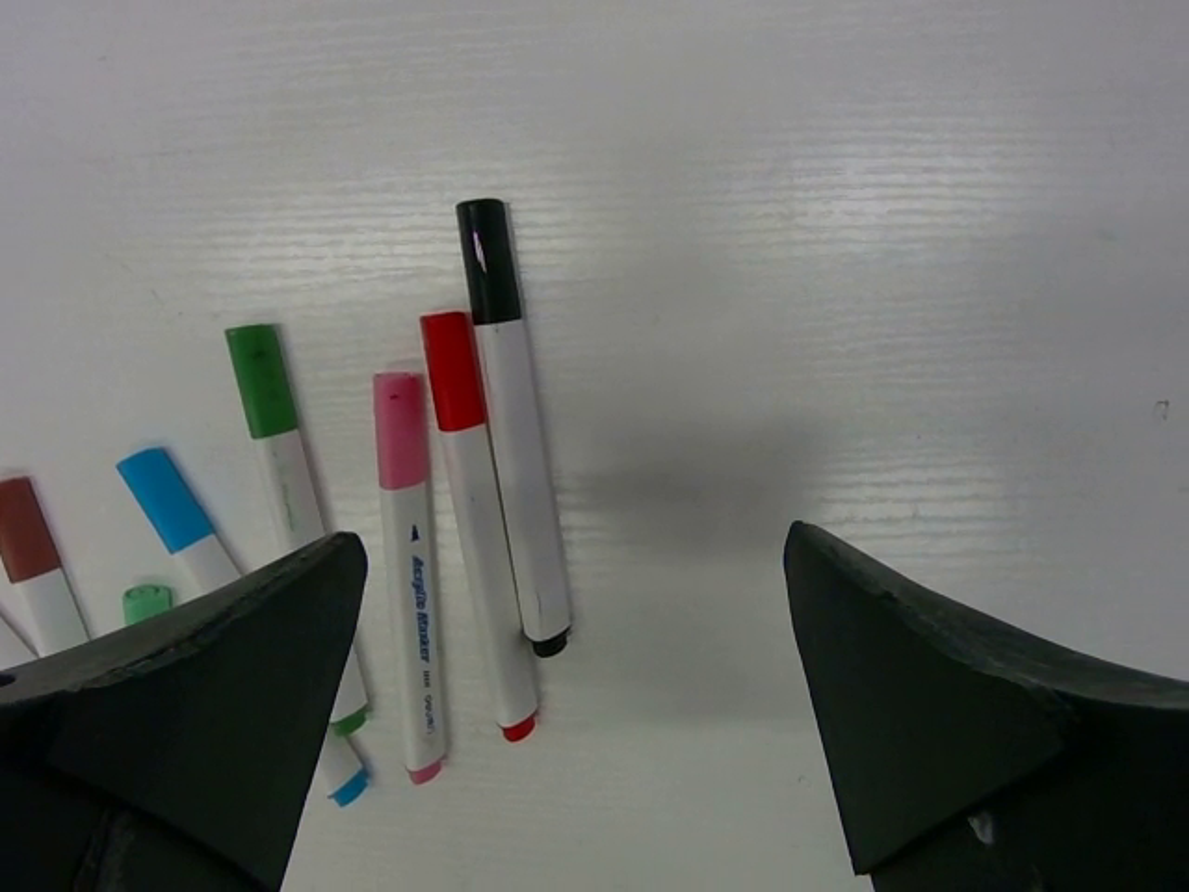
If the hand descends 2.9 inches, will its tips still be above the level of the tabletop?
No

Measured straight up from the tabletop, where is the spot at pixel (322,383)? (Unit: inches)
0.0 inches

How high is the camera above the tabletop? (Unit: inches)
7.6 inches

